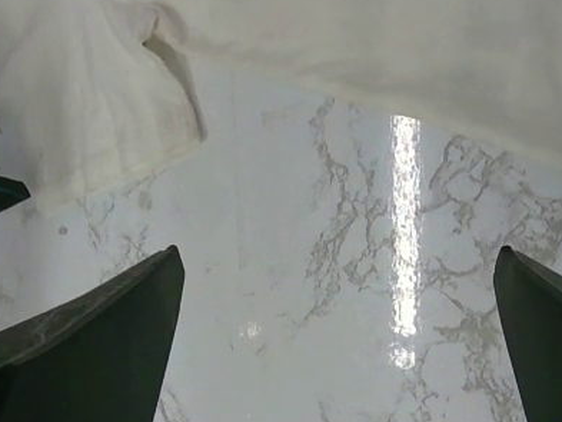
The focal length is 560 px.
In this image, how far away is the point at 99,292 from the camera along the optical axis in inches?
4.63

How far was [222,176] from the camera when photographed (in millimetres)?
356

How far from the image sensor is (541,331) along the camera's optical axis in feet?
0.37

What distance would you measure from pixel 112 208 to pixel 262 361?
0.15 metres

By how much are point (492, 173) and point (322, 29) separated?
12.1cm

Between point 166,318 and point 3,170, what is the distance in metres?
0.39

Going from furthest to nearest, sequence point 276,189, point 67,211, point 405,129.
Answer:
point 67,211 → point 276,189 → point 405,129

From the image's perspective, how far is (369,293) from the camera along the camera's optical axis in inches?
12.37

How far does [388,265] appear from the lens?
0.30m

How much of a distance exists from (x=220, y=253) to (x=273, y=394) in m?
0.10

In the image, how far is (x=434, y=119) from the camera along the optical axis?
0.28 meters

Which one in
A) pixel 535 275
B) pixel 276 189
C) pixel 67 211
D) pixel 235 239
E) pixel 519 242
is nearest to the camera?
pixel 535 275

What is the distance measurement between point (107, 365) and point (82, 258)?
1.164 ft

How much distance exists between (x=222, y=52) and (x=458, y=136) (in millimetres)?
154

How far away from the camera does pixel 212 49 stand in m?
0.34

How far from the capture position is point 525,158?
0.26 meters

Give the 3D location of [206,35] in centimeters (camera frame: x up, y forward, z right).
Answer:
(10.8, 34.5, -4.5)

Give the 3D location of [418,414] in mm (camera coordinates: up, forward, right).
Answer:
(-113, 310, 77)

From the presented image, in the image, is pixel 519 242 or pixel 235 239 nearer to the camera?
pixel 519 242

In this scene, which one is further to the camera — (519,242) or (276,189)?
(276,189)

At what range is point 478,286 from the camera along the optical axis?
0.28m

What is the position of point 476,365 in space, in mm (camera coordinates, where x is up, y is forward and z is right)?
(-81, 287, 103)

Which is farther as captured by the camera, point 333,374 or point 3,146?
point 3,146
